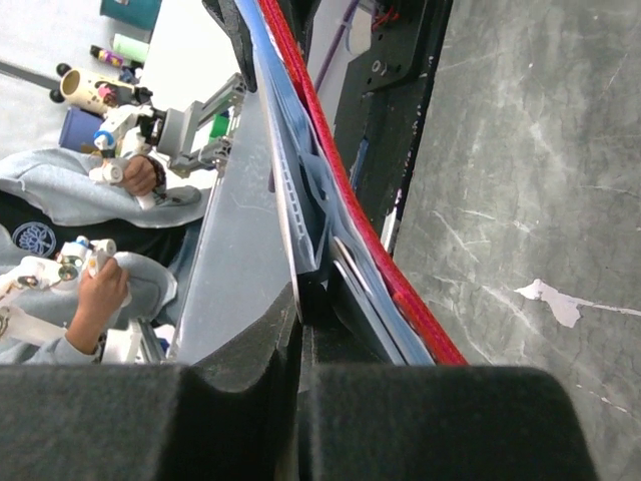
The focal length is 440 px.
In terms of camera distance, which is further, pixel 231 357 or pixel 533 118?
pixel 533 118

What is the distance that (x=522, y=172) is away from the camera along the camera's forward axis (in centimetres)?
22.8

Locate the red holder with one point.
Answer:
(410, 301)

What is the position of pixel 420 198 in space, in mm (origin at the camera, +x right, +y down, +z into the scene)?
(67, -28, 294)

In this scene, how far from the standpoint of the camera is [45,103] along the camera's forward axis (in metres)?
2.29

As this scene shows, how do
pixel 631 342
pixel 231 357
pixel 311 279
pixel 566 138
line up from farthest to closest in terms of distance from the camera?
pixel 566 138, pixel 631 342, pixel 311 279, pixel 231 357

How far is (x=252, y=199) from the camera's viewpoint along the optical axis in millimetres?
590

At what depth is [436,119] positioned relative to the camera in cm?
30.1

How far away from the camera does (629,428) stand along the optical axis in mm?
159

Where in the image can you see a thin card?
[290,232]

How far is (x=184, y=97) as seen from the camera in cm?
238.9

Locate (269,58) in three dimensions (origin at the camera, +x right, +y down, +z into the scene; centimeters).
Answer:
(-1.4, -4.9, 11.5)

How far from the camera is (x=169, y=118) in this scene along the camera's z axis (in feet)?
3.23

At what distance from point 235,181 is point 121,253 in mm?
569

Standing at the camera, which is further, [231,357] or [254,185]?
[254,185]

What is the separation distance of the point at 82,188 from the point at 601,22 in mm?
1123

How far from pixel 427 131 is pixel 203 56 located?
7.965 feet

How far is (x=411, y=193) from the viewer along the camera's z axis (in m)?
0.30

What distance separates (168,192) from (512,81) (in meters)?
1.03
